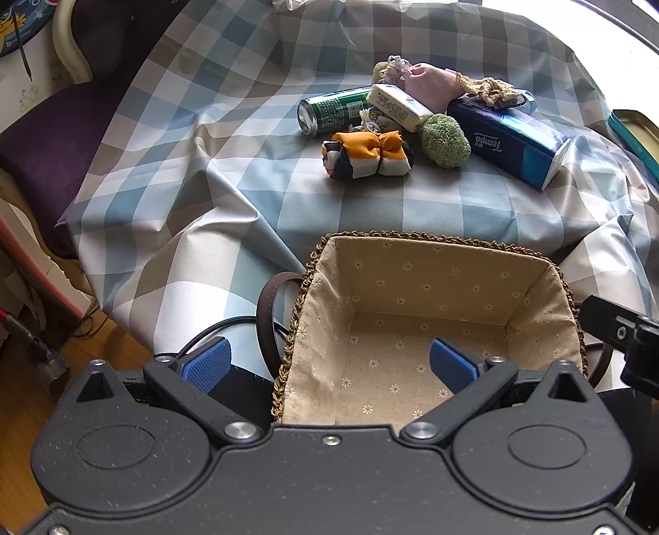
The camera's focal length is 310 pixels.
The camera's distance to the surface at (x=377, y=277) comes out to 296 millimeters.
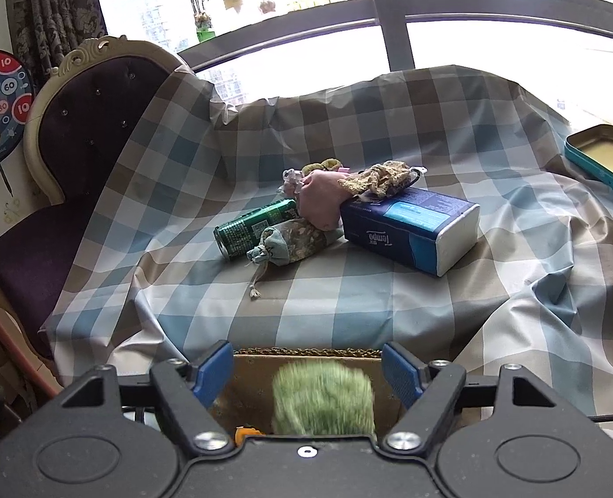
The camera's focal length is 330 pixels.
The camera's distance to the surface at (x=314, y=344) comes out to 339 millimeters.
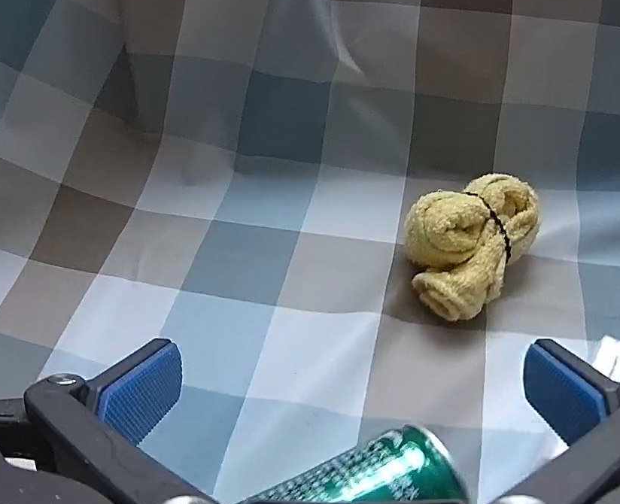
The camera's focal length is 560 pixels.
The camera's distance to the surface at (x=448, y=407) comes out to 286 millimeters.
